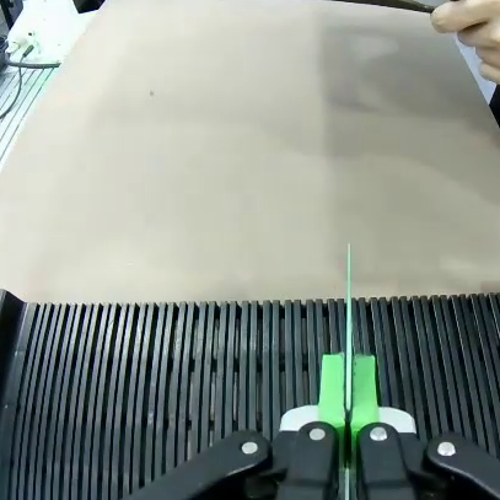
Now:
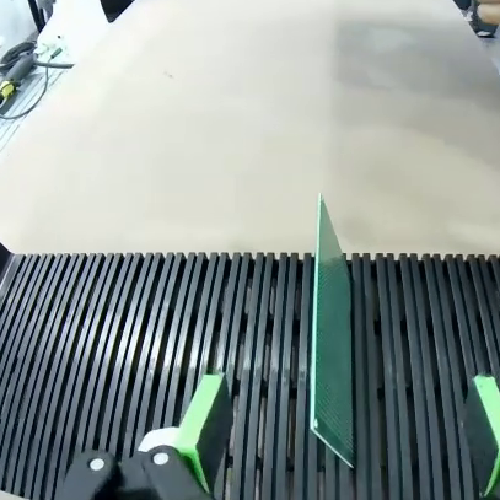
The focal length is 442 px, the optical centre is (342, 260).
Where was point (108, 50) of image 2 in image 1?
[87, 60]
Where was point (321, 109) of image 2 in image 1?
[308, 135]
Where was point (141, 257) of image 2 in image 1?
[156, 306]
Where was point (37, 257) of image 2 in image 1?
[51, 306]
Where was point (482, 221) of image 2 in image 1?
[463, 254]
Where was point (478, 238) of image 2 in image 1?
[460, 274]
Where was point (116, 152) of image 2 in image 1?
[110, 184]
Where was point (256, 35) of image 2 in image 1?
[237, 43]
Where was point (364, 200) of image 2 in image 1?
[355, 237]
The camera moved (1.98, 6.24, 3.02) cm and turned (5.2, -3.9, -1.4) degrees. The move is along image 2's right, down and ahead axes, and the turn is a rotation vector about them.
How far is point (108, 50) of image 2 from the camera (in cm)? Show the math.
Same point in image 1: (87, 60)
Lens distortion: too large to triangulate
Estimated depth ≈ 55.3 cm
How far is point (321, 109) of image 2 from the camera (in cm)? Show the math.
Same point in image 1: (308, 135)
Lens distortion: too large to triangulate
Estimated depth ≈ 43.1 cm
